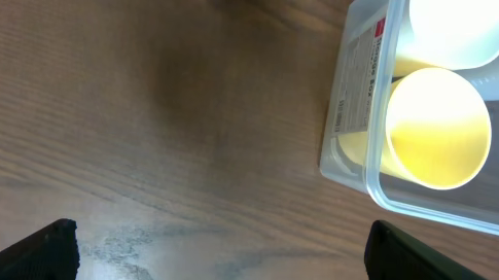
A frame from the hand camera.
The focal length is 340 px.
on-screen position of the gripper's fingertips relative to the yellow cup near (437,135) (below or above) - below
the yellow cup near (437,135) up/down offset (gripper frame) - 44 mm down
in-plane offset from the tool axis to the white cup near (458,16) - 162 mm to the right; 36 mm up
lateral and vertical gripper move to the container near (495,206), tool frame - 260 mm to the right; 137 mm down
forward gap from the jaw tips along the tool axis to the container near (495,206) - 173 mm
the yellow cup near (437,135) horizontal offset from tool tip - 160 mm to the right
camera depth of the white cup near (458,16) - 223 mm
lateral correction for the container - right
